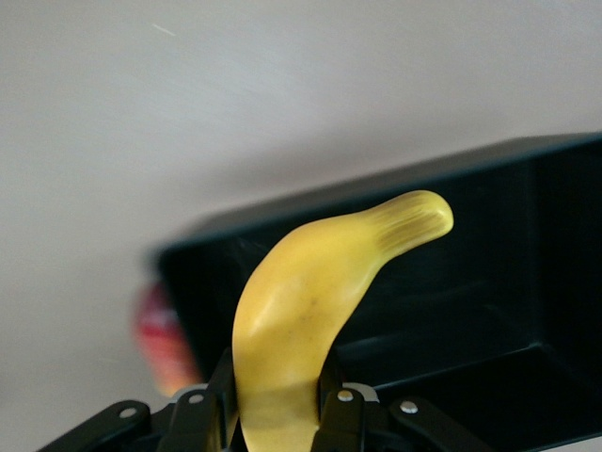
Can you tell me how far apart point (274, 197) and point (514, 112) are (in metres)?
0.22

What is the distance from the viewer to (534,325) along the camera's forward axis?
0.37m

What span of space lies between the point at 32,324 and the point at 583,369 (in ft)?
1.65

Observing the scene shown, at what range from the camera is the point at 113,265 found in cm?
32.2

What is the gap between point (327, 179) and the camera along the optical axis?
31.7cm

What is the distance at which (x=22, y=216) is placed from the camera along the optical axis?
0.30 meters

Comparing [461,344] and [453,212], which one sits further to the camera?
[461,344]

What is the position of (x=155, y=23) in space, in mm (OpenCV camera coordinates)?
(-112, -157, 274)

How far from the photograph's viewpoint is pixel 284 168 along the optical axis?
0.31 m

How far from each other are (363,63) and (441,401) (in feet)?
1.04

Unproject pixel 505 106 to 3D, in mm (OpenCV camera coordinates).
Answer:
(174, -106, 312)

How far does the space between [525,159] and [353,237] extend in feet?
0.85

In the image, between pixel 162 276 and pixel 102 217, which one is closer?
pixel 162 276

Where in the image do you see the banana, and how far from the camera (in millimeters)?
(315, 311), 138 millimeters

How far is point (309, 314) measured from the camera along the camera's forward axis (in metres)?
0.14

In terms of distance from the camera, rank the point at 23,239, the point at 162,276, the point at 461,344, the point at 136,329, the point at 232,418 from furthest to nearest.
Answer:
the point at 461,344, the point at 23,239, the point at 136,329, the point at 162,276, the point at 232,418

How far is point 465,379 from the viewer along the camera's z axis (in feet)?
1.21

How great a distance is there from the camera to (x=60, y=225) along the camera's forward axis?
0.31m
